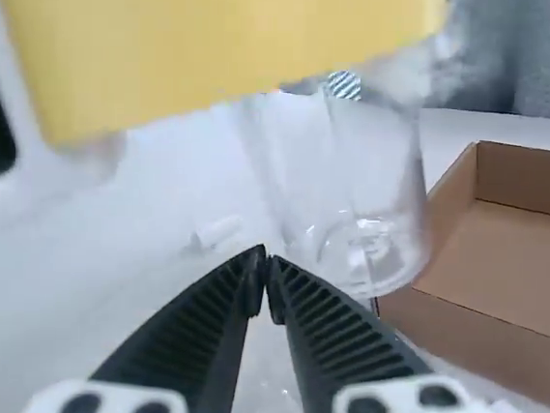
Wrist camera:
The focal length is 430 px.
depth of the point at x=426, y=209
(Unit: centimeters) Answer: About 30.1 cm from the camera.
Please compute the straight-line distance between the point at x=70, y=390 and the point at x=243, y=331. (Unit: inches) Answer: Approximately 2.0 in.
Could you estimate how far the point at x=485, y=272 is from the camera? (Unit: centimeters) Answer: It's 28.3 cm away.
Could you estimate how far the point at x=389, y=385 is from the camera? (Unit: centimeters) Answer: 7.7 cm or so.
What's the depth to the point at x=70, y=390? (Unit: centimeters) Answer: It's roughly 7.6 cm from the lens.
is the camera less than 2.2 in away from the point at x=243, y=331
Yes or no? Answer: no
